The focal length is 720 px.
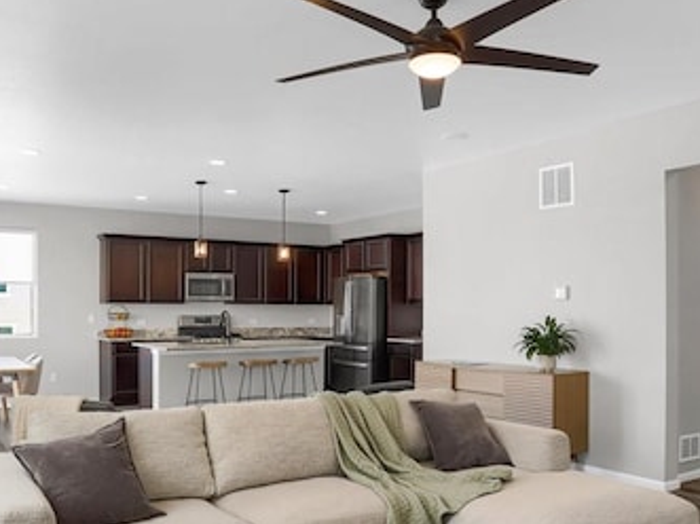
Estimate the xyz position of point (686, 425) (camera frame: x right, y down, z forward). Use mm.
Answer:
(2511, 1235, 5432)

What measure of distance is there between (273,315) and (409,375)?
2762 millimetres

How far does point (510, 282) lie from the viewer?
20.7 feet

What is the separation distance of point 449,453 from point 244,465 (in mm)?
1088

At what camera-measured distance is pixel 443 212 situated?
706 centimetres

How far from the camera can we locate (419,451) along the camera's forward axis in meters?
3.89

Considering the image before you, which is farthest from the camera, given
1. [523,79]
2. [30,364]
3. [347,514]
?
[30,364]

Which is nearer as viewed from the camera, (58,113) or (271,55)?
(271,55)

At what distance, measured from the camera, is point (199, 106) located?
509 centimetres

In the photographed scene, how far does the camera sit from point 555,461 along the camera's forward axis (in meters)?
3.76

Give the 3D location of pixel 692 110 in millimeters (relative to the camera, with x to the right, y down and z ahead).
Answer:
(2292, -996, 5097)

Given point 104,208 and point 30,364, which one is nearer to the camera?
point 30,364

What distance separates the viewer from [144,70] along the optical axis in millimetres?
4380

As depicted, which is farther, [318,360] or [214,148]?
[318,360]

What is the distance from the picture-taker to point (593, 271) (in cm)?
564

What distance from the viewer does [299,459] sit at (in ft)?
11.4

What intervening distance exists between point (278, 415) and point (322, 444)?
271 mm

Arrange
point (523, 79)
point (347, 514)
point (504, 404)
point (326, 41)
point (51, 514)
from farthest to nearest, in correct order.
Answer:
point (504, 404)
point (523, 79)
point (326, 41)
point (347, 514)
point (51, 514)

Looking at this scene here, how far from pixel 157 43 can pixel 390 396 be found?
2288 millimetres

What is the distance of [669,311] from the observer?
16.9 feet

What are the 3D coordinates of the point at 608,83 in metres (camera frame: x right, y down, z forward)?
(1.59, -1.09, 4.71)

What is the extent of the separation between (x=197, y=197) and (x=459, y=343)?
3.89 meters

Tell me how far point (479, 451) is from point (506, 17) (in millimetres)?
2089
